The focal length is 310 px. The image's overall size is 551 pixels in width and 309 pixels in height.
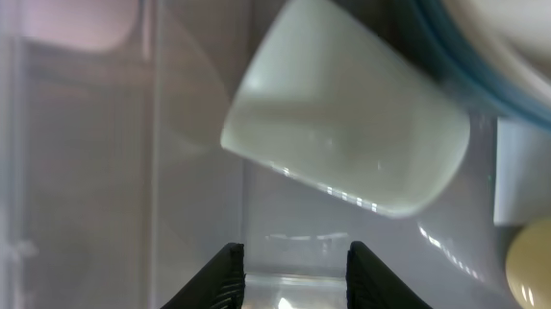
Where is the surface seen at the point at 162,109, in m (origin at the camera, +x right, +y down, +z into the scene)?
(-0.068, -0.027, 0.190)

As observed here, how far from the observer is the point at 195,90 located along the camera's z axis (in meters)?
0.19

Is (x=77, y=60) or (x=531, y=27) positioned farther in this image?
(x=77, y=60)

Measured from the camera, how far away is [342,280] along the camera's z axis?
0.18 m

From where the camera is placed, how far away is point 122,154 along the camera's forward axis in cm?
19.4

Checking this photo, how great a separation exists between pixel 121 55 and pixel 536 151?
0.25m

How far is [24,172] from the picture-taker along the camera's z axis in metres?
0.20

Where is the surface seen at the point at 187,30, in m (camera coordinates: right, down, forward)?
(-0.052, -0.074, 0.185)

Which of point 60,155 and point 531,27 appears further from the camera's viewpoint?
point 60,155

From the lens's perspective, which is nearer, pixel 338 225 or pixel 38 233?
pixel 338 225

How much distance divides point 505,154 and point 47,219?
0.28 meters

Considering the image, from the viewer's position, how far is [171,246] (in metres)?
0.19

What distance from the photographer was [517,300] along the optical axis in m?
0.17

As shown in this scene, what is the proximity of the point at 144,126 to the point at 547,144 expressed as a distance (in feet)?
0.76

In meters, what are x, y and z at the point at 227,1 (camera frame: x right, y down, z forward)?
(-0.028, -0.090, 0.182)

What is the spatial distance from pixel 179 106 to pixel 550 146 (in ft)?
0.70

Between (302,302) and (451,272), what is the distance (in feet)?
0.29

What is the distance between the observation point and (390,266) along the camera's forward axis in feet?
0.59

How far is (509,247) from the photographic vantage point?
0.560 feet

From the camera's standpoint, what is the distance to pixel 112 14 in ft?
0.62

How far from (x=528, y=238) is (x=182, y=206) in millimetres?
198
